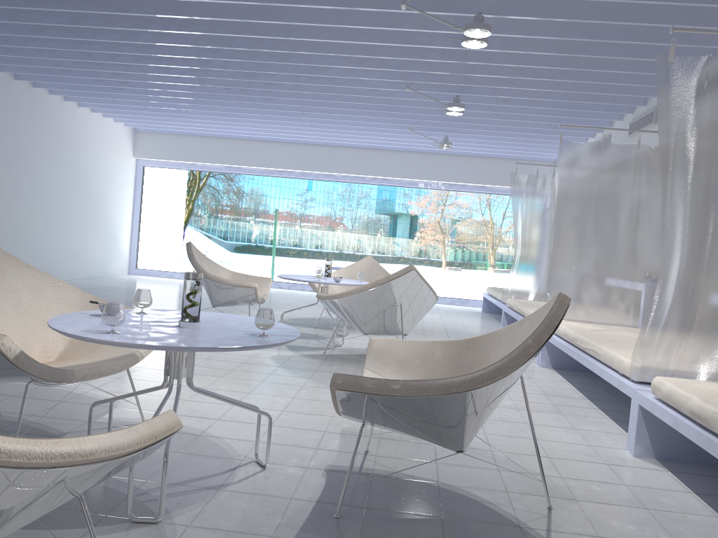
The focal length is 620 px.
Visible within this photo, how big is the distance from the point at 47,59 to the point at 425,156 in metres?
5.63

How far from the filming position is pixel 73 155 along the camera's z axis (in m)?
8.76

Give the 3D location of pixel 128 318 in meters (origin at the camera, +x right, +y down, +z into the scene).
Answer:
(-0.81, 0.17, 2.18)

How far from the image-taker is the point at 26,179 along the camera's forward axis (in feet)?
25.4

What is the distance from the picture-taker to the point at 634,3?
13.2 ft

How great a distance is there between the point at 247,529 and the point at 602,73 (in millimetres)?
4998

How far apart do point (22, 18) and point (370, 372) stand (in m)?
4.59

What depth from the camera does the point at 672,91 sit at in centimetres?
287

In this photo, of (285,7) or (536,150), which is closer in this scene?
(285,7)

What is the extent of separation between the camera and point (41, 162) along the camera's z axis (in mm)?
8024

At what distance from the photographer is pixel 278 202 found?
478 inches

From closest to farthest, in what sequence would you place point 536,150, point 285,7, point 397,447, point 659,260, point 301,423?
1. point 397,447
2. point 301,423
3. point 285,7
4. point 659,260
5. point 536,150

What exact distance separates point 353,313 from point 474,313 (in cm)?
502

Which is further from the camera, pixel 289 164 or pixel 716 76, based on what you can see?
pixel 289 164

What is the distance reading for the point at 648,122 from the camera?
591 cm

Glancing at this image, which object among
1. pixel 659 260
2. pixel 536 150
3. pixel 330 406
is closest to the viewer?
pixel 330 406

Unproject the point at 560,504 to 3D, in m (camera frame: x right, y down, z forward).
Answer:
(0.72, 0.84, 2.22)

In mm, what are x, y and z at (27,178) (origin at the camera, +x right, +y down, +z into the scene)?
(-4147, -1128, 7783)

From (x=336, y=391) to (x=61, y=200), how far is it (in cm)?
792

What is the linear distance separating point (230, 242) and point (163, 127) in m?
2.86

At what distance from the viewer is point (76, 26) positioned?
5468 mm

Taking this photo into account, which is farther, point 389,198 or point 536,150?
point 389,198

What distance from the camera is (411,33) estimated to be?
16.0 ft
